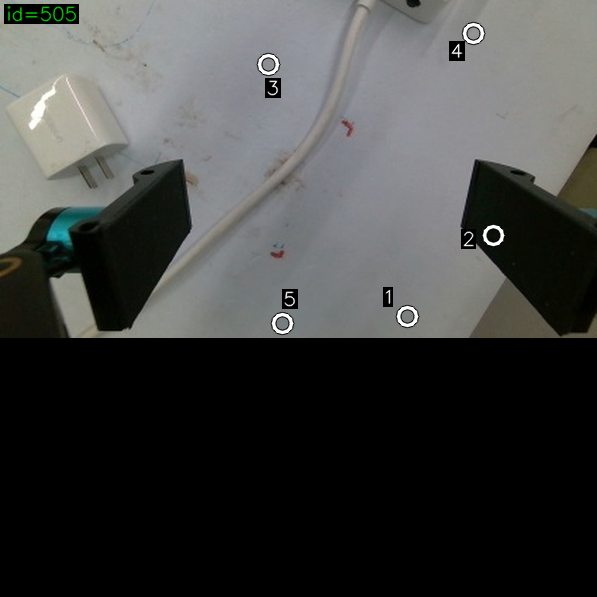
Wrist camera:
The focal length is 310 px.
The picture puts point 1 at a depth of 207 millimetres.
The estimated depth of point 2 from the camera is 90 millimetres.
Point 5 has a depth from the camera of 208 millimetres.
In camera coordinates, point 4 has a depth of 199 millimetres.
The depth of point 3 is 201 millimetres.
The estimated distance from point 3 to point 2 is 162 millimetres.
